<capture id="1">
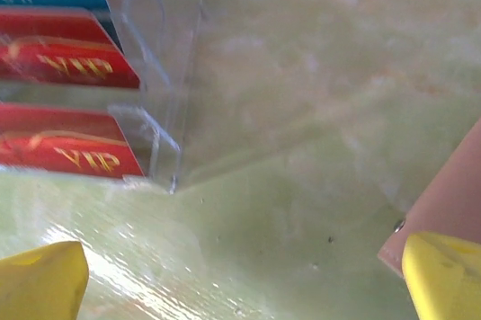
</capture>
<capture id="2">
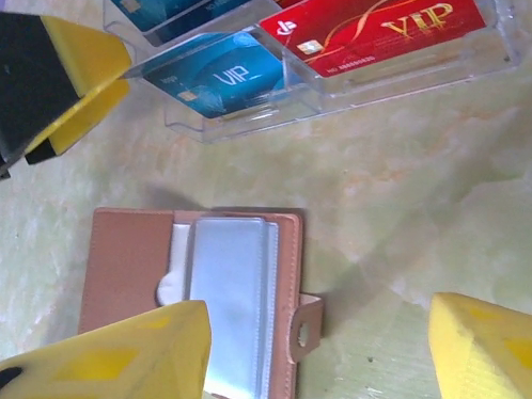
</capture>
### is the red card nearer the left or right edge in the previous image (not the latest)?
left

